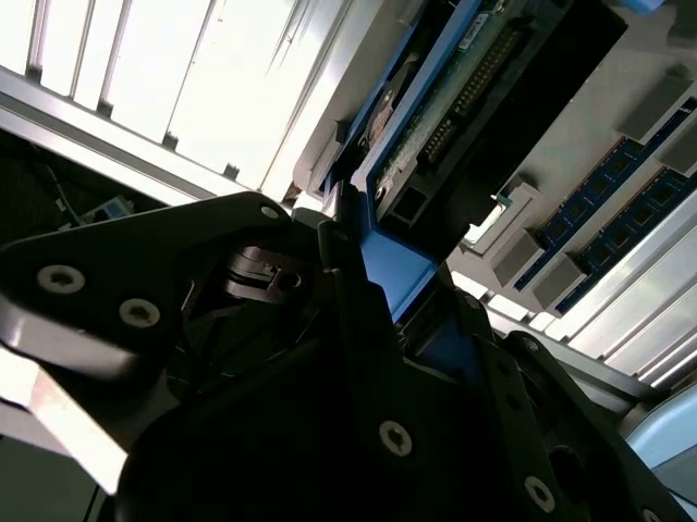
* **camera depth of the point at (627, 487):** 8 centimeters
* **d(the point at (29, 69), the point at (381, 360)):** 28 centimeters
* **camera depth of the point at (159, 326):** 7 centimeters
